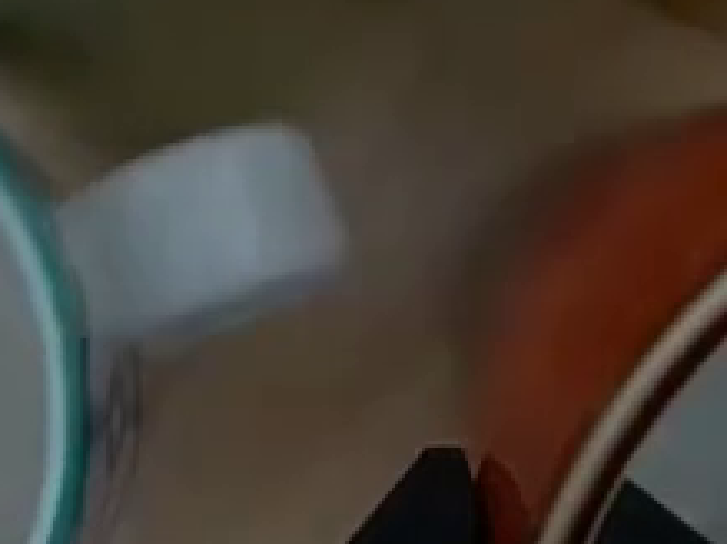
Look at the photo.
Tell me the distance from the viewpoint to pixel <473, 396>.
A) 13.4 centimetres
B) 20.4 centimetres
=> B) 20.4 centimetres
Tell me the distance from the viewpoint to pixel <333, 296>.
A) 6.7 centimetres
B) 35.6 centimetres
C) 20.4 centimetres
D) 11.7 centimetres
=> C) 20.4 centimetres
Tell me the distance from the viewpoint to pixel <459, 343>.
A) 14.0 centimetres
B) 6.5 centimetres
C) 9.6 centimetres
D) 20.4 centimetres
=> D) 20.4 centimetres
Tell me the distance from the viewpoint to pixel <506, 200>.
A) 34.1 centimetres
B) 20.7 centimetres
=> B) 20.7 centimetres
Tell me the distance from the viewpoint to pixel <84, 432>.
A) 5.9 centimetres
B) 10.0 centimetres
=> B) 10.0 centimetres
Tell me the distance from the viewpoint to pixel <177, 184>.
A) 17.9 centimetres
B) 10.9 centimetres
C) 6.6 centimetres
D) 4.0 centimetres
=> B) 10.9 centimetres
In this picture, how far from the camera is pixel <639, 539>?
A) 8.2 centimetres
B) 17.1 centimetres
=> A) 8.2 centimetres
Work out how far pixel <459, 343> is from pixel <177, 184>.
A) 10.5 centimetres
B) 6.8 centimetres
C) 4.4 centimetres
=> A) 10.5 centimetres
